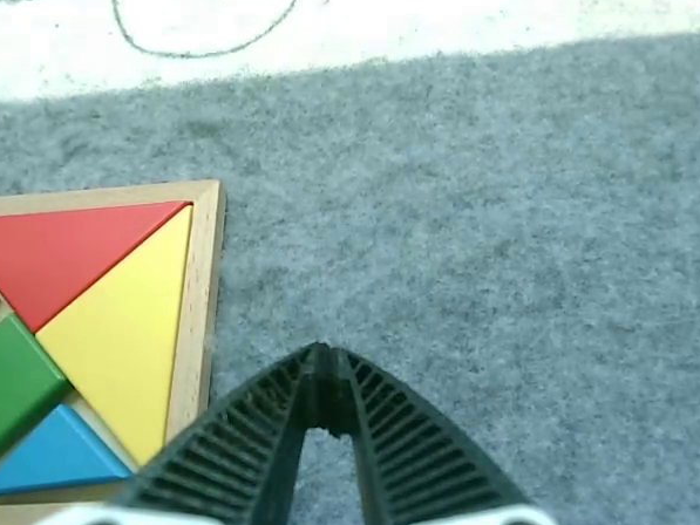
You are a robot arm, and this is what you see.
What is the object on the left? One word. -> Puzzle
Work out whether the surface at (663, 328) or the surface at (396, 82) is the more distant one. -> The surface at (396, 82).
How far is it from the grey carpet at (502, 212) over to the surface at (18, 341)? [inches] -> 6.7 inches.
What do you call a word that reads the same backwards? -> A palindrome
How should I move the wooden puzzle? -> Keep it level so pieces stay in.
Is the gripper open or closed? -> The gripper looks closed, with its fingertips together.
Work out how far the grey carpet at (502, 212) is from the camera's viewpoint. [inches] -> 7.4 inches.
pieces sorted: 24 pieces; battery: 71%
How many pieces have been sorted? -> 24 pieces have been sorted.
